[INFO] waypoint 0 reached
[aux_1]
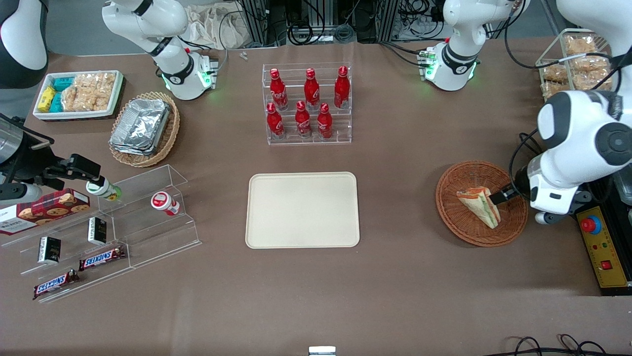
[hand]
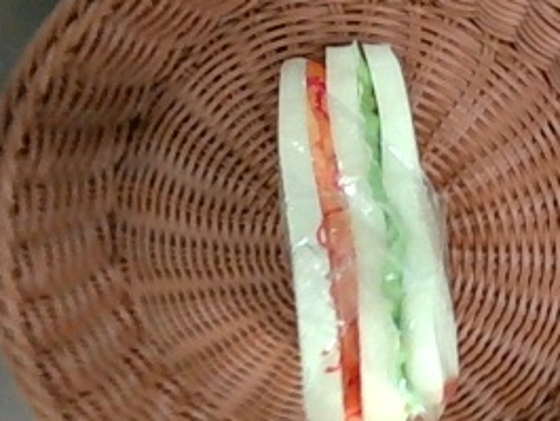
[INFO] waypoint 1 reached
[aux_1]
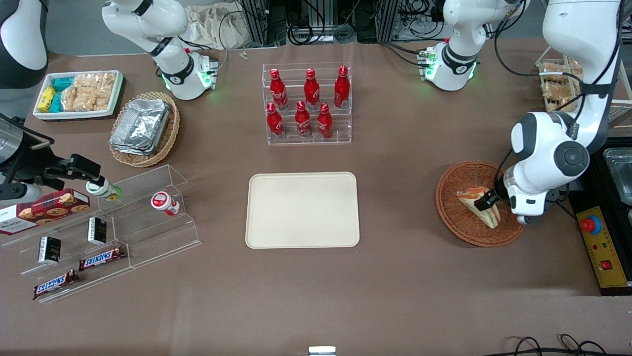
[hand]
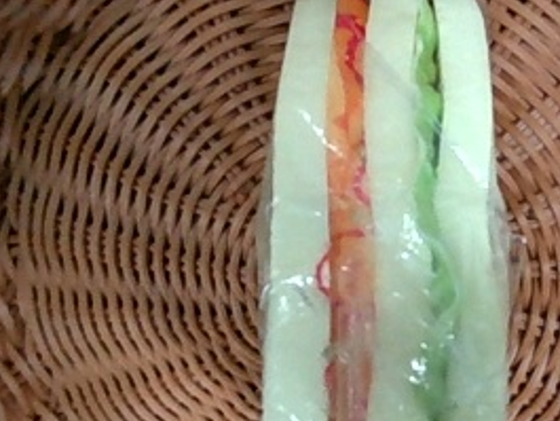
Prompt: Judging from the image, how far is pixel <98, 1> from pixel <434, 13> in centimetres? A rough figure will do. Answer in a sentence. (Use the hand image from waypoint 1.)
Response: I'd say 10 cm.

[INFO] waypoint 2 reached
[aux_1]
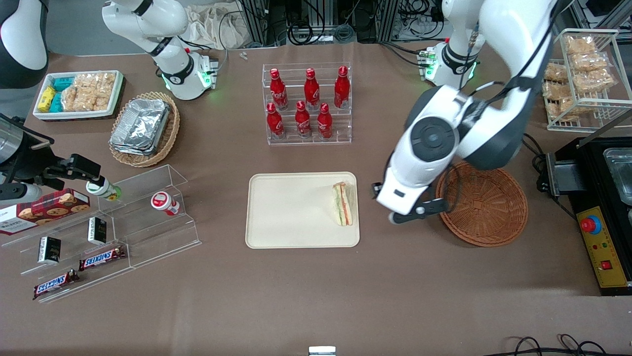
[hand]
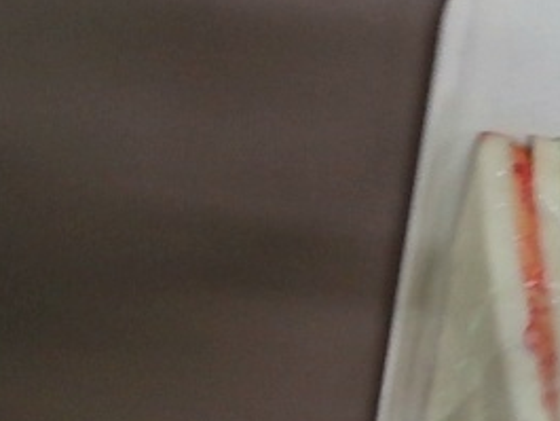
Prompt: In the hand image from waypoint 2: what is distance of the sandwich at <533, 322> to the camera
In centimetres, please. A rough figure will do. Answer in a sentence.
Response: Its depth is about 27 cm.

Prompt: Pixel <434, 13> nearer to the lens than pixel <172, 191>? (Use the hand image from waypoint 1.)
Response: yep

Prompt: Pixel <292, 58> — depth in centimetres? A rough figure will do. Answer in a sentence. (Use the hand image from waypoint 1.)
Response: It's roughly 19 cm from the lens.

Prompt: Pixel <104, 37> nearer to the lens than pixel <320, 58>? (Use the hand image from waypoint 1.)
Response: nope

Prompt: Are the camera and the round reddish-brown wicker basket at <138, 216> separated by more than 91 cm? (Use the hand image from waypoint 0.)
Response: nope

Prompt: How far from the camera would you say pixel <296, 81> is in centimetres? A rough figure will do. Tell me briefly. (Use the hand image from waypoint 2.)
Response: Close to 33 cm.

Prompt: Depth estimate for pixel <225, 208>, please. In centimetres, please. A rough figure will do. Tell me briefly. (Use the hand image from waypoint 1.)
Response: Roughly 25 cm.

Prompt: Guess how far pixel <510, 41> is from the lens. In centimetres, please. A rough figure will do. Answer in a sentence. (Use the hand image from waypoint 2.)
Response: Its depth is about 30 cm.

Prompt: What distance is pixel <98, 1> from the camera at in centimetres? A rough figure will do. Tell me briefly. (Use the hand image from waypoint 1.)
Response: Roughly 25 cm from the viewpoint.

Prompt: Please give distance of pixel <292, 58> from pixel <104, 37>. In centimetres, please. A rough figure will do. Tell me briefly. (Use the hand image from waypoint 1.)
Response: Approximately 8 cm.

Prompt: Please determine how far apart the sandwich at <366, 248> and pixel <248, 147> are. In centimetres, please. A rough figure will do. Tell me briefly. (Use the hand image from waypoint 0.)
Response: Just about 10 cm.

